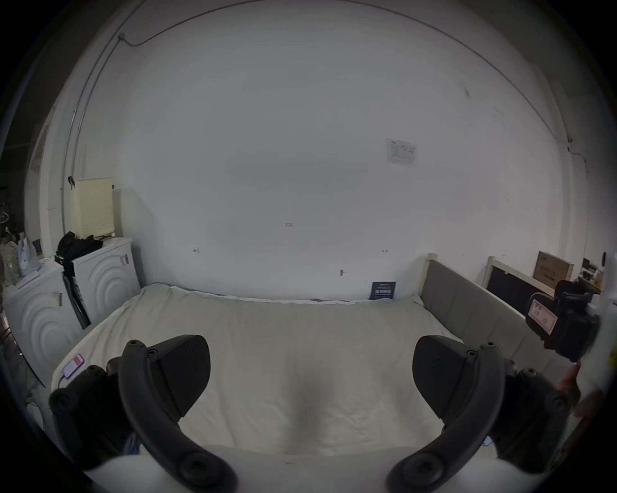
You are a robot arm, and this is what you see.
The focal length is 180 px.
From the camera, how far is pixel (211, 124)? Tell me briefly.
About 0.880 metres.

Say the depth of pixel (333, 111). Tell me briefly.
Pixel (333, 111) sits about 0.884 metres away.

depth from camera for pixel (440, 229)
Tell me briefly.
About 1.069 metres from the camera.

how far is it pixel (273, 199) to pixel (211, 124)
Tell me briefly.
It's about 0.669 metres.

What's the depth of pixel (273, 199) in this frame? Tell me briefly.
It's roughly 1.019 metres from the lens.

